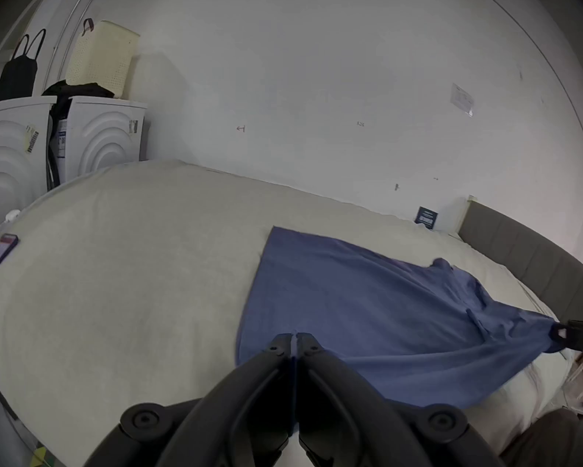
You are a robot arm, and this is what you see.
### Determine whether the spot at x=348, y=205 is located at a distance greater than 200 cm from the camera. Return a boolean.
false

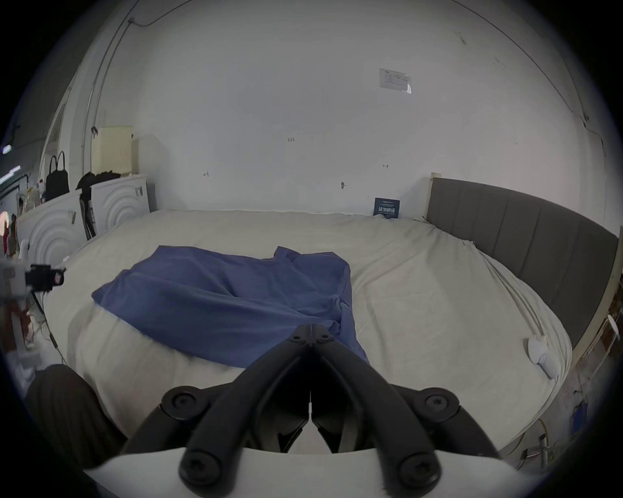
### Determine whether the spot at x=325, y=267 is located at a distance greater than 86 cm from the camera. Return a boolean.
false

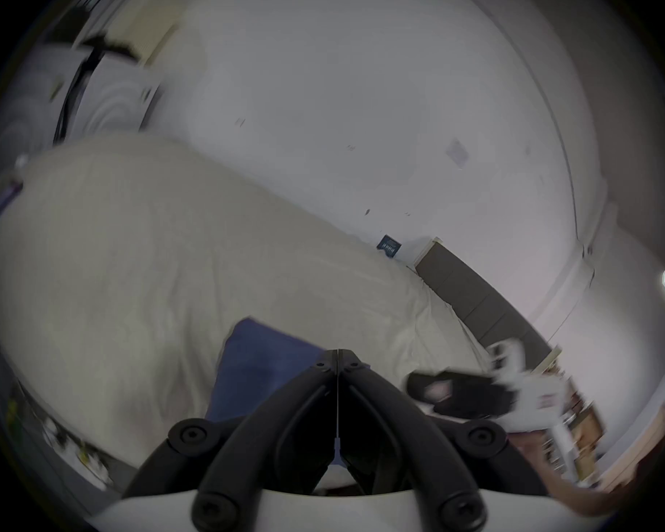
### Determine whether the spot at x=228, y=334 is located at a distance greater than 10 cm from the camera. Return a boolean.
true

